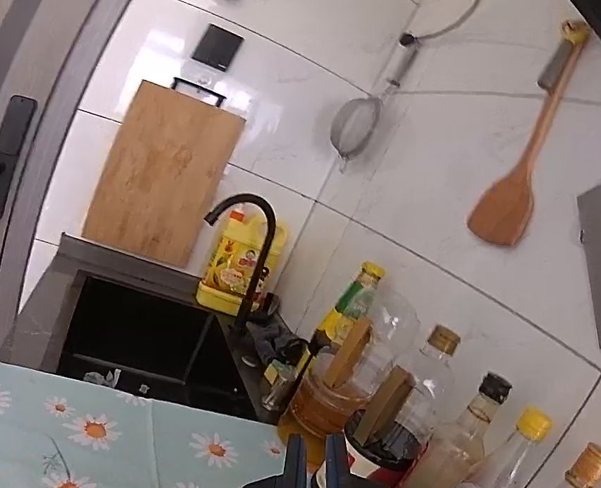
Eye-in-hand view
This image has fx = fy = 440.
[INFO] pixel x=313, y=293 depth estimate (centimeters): 90.4
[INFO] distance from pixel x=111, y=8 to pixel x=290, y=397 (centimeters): 87.4
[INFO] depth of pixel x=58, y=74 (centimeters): 80.0
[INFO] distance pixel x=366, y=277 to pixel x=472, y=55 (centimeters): 47.2
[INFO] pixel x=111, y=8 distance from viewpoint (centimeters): 79.0
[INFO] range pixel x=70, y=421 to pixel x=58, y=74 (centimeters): 74.6
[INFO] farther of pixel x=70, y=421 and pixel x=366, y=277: pixel x=366, y=277
